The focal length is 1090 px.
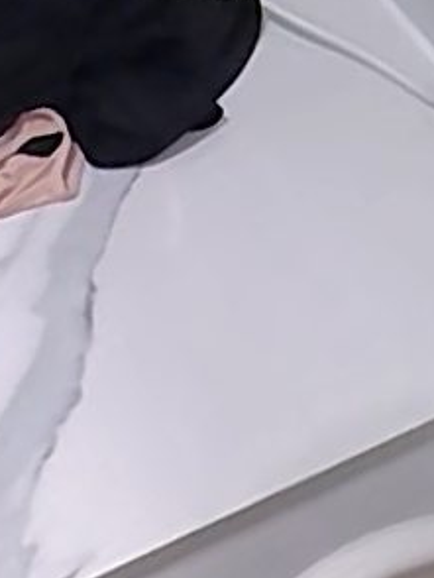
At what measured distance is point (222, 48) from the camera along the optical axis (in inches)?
26.74

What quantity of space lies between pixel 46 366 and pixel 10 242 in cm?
8.3

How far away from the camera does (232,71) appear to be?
0.677 meters

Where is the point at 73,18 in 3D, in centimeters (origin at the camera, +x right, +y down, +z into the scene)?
(-8.7, -16.4, 64.9)

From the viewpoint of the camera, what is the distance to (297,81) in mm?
679

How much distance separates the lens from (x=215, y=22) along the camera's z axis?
0.689 meters

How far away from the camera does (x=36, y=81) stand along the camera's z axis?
626 millimetres

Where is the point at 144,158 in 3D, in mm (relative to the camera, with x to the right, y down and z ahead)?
(-43, -77, 640)

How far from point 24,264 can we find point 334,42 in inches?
9.95

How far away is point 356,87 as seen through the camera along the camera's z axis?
0.677m

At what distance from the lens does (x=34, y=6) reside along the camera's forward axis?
2.103 ft

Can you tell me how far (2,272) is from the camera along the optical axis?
59.7 centimetres

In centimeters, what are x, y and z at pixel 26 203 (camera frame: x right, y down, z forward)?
(-11.0, -4.9, 62.2)

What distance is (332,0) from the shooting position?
28.24 inches

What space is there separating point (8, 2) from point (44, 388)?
23.4 cm
